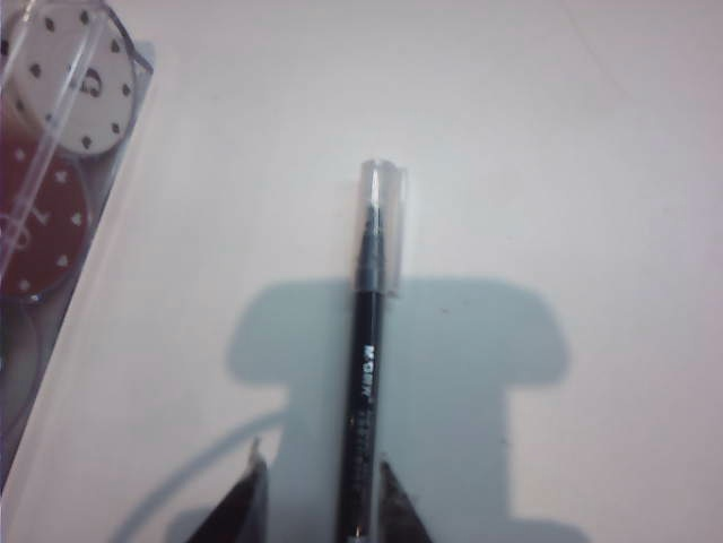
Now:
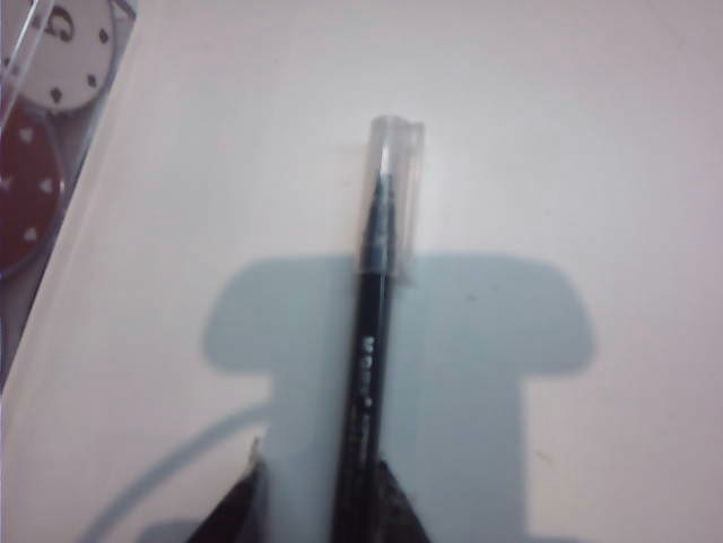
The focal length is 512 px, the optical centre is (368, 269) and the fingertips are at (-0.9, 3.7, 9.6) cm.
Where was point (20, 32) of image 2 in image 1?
[60, 92]
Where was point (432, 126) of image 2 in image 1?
[413, 165]
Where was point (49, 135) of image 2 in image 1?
[79, 175]
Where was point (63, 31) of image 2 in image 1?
[93, 88]
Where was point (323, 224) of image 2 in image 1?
[321, 250]
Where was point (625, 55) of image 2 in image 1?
[574, 103]
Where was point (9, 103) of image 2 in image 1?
[50, 151]
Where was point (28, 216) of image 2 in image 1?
[61, 246]
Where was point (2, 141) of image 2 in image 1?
[43, 184]
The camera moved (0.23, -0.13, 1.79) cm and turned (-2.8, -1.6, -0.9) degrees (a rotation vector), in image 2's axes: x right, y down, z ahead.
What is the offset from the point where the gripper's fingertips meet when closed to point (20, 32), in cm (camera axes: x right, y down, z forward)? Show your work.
Match in image 1: (60, 92)
Lens distortion: small
With the camera's turn undone = (60, 92) rotated by (2.8, 1.6, 0.9) degrees = (77, 62)
Shift in x = 77 - 20 = 57 px
Pixels from centre = 77 - 368 = -291 px
Depth = (focal length * move right - pixels from centre * move ahead) / shift = (512 * 0.23 - (-291) * 1.79) / 57 = (117.76 - (-520.89)) / 57 = 638.65 / 57 = 11.2 cm
Right of the camera = (x - centre x) * depth / focal length = (20 - 368) * 11.2 / 512 = -7.6 cm
Down from the camera = (y - centre y) * depth / focal length = (32 - 269) * 11.2 / 512 = -5.2 cm
From the fingertips = (right, down, depth) - fingertips = (-7.6, -5.2, 11.2) - (-0.9, 3.7, 9.6) = (-6.7, -8.9, 1.6) cm
Between the fingers? no
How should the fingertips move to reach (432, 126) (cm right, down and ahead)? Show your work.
Match in image 1: (413, 165)
Lens distortion: small
With the camera's turn undone = (413, 165) rotated by (2.8, 1.6, 0.9) degrees = (430, 139)
Shift in y = 139 - 126 = 13 px
Pixels from centre = 139 - 269 = -130 px
Depth = (focal length * move down - pixels from centre * move ahead) / shift = (512 * (-0.13) - (-130) * 1.79) / 13 = (-66.56 - (-232.7)) / 13 = 166.14 / 13 = 12.8 cm
Right of the camera = (x - centre x) * depth / focal length = (432 - 368) * 12.8 / 512 = 1.6 cm
Down from the camera = (y - centre y) * depth / focal length = (126 - 269) * 12.8 / 512 = -3.6 cm
From the fingertips = (right, down, depth) - fingertips = (1.6, -3.6, 12.8) - (-0.9, 3.7, 9.6) = (2.5, -7.3, 3.2) cm
Between the fingers? no
